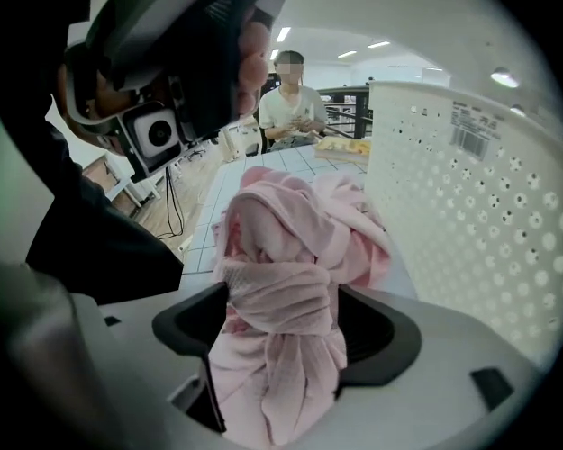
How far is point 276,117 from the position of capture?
0.831m

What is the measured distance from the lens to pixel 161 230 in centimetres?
153.7

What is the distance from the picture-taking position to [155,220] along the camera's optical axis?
1.725 m

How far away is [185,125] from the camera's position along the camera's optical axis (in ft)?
0.216

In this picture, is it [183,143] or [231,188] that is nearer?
[183,143]

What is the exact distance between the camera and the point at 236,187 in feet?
1.200

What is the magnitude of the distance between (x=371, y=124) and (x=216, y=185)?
1.018 meters

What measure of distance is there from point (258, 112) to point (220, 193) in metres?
0.915

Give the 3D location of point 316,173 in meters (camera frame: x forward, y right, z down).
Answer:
(0.349, 0.097, -0.142)

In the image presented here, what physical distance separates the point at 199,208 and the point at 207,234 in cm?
171.0

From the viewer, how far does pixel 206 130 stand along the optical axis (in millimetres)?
72

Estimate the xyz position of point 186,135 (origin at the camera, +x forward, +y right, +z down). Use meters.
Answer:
(0.073, -0.068, -0.064)

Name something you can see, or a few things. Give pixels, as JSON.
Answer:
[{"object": "basket wall", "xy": [460, 200]}, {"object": "pink garment", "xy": [284, 272]}]

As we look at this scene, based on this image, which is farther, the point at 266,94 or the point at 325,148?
the point at 266,94

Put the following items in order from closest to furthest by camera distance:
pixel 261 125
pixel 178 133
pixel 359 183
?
1. pixel 178 133
2. pixel 359 183
3. pixel 261 125

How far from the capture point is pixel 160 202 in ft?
6.685

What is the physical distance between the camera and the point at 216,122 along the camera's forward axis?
69mm

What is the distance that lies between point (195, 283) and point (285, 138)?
0.977m
